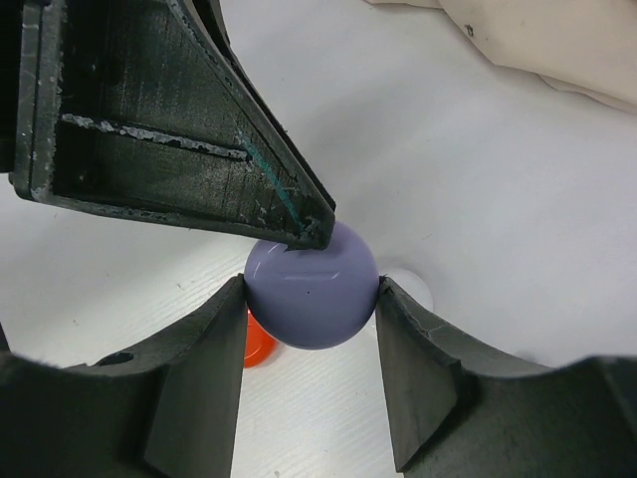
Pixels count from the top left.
Given the round purple charging case near (312,284) and the point at (13,224), return the one closer to the camera.
a. the round purple charging case near (312,284)
b. the point at (13,224)

a

Checking: how far is the point at (334,418) from my camera right now?
a. 3 cm
b. 6 cm
c. 26 cm
d. 13 cm

c

Guess how far the point at (280,26) is from the lens.
a. 33 cm
b. 70 cm
c. 317 cm
d. 149 cm

a

Is the point at (569,268) nearer than 12 cm to the camera or not?
a. No
b. Yes

a

What's the distance from my viewpoint to the point at (81,279)?
a. 52 cm
b. 31 cm

b

Of the two, the point at (461,323) and the point at (266,325), which is closest to the camera?
a. the point at (266,325)
b. the point at (461,323)

a

Q: distance between the round purple charging case near (312,284) and the point at (13,224)?
a. 33 cm
b. 66 cm

a

